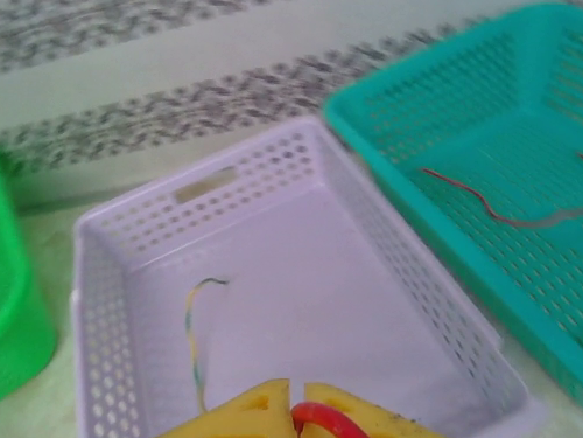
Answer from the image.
**What's the spatial distance between the spot at 320,83 and the teal basket at pixel 437,159, in m? Digits only.**
0.157

**Between the teal basket at pixel 437,159 and the spot at 272,298, which is nearer the lens?**
spot at 272,298

**Under 1 m from the camera, the purple basket at pixel 262,176?**
Yes.

**Estimate the distance from the camera to the spot at 75,168. I need it in m. Digits only.**
0.614

**How far from the camera would you say the spot at 336,233 is, in m? Digits only.**
0.452

**Depth reading at the spot at 320,83, in m? Digits only.**
0.523

**distance camera the spot at 407,29
I need it in m. Digits only.**
0.478

